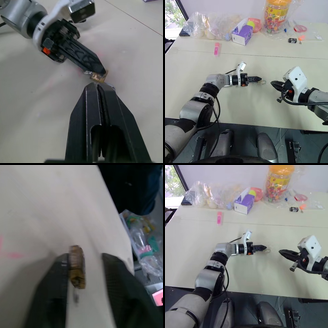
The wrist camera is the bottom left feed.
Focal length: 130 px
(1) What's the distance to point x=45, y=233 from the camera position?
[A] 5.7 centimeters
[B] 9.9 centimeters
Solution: B
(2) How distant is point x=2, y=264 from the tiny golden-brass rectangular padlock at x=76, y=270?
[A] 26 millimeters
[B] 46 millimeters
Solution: B
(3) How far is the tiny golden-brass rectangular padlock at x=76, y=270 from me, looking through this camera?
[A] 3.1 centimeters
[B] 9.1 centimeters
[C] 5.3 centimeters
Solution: B
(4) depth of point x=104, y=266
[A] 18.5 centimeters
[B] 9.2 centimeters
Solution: B
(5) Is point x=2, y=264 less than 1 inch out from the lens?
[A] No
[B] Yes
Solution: A
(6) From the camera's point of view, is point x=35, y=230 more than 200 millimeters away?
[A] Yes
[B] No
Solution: B
